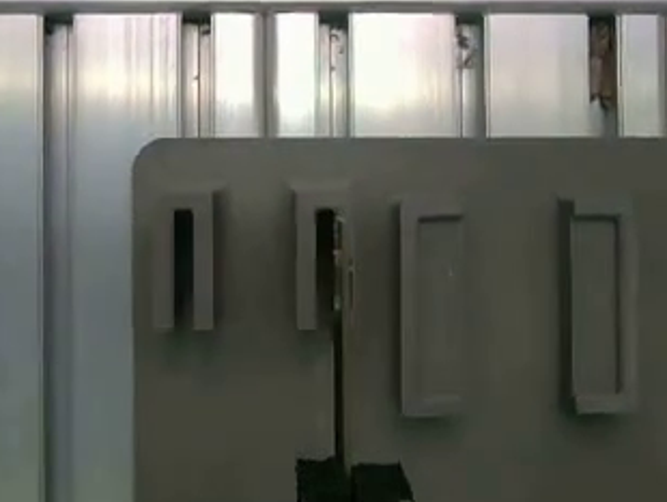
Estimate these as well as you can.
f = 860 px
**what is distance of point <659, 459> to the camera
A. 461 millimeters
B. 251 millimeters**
B. 251 millimeters

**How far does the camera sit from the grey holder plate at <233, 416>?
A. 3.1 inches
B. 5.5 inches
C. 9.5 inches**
C. 9.5 inches

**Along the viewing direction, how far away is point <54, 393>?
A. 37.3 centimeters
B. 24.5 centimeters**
B. 24.5 centimeters

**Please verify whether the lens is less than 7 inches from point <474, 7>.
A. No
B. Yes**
A. No

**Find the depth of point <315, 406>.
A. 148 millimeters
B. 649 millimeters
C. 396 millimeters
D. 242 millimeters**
D. 242 millimeters

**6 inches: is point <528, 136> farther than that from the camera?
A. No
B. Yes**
B. Yes

